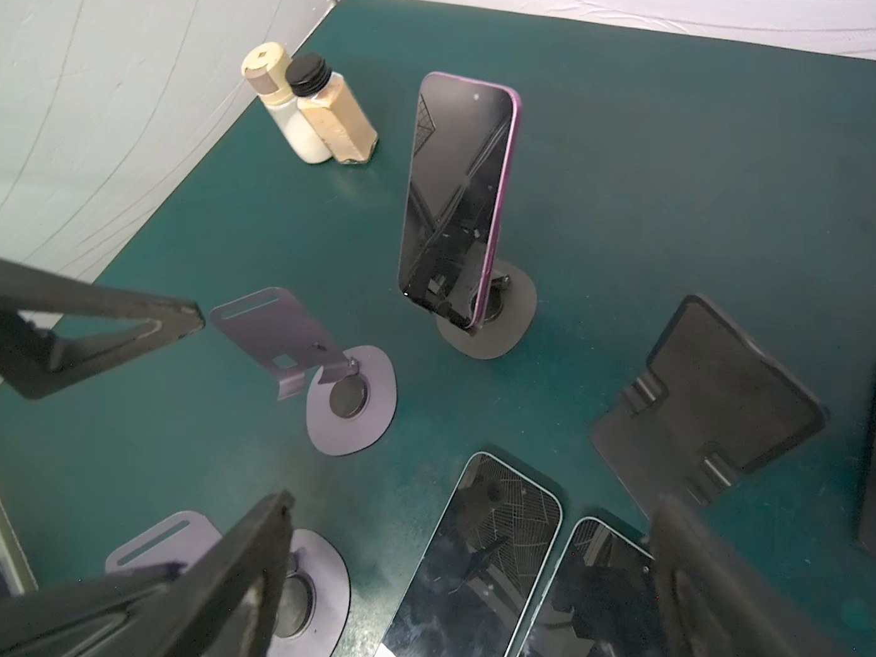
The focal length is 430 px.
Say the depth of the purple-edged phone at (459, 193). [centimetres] around 27.1 cm
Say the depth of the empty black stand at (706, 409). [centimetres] around 21.5 cm
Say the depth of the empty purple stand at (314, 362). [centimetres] around 31.2 cm
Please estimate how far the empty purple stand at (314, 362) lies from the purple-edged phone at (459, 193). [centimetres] around 15.8 cm
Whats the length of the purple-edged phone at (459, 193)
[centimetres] around 14.4 cm
